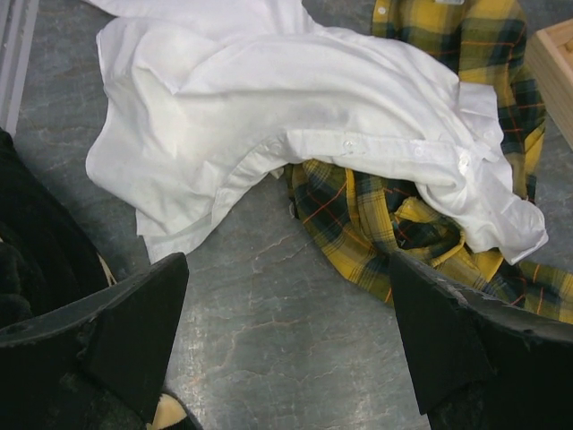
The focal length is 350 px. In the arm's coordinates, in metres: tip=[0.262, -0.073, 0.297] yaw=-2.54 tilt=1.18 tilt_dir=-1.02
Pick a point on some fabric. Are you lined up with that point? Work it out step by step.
Fabric: pixel (52, 266)
Going straight down, the gripper lands at: (260, 299)
Gap right in the image ~ -0.181 m
Gap up in the image ~ 0.019 m
Image right, in the arm's axes = (cos(yaw), sin(yaw)) = (cos(-2.54), sin(-2.54)) = (-0.824, -0.566)
Image up, in the arm's axes = (-sin(yaw), cos(yaw)) = (0.566, -0.824)
Move = gap right * image right + gap up * image up = -0.181 * (-0.824, -0.566) + 0.019 * (0.566, -0.824) = (0.160, 0.087) m
New position = tip + move = (0.262, -0.073) + (0.160, 0.087) = (0.422, 0.014) m
Length of the move = sqrt(0.160**2 + 0.087**2) = 0.182 m
Lined up (within 0.02 m)? 0.182 >= 0.02, so no
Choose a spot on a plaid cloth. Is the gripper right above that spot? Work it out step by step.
Plaid cloth: pixel (359, 215)
Going straight down, the gripper lands at: (260, 299)
Gap right in the image ~ 0.105 m
Gap up in the image ~ 0.087 m
Image right, in the arm's axes = (cos(yaw), sin(yaw)) = (cos(-2.54), sin(-2.54)) = (-0.824, -0.566)
Image up, in the arm's axes = (-sin(yaw), cos(yaw)) = (0.566, -0.824)
Move = gap right * image right + gap up * image up = 0.105 * (-0.824, -0.566) + 0.087 * (0.566, -0.824) = (-0.037, -0.131) m
New position = tip + move = (0.262, -0.073) + (-0.037, -0.131) = (0.225, -0.204) m
Length of the move = sqrt((-0.037)**2 + (-0.131)**2) = 0.136 m
Lined up (within 0.02 m)? 0.136 >= 0.02, so no
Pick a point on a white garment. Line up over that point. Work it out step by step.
White garment: pixel (226, 93)
Going straight down, the gripper lands at: (260, 299)
Gap right in the image ~ -0.047 m
Gap up in the image ~ 0.221 m
Image right, in the arm's axes = (cos(yaw), sin(yaw)) = (cos(-2.54), sin(-2.54)) = (-0.824, -0.566)
Image up, in the arm's axes = (-sin(yaw), cos(yaw)) = (0.566, -0.824)
Move = gap right * image right + gap up * image up = -0.047 * (-0.824, -0.566) + 0.221 * (0.566, -0.824) = (0.164, -0.156) m
New position = tip + move = (0.262, -0.073) + (0.164, -0.156) = (0.426, -0.229) m
Length of the move = sqrt(0.164**2 + (-0.156)**2) = 0.226 m
Lined up to begin with (within 0.02 m)? 0.226 >= 0.02, so no
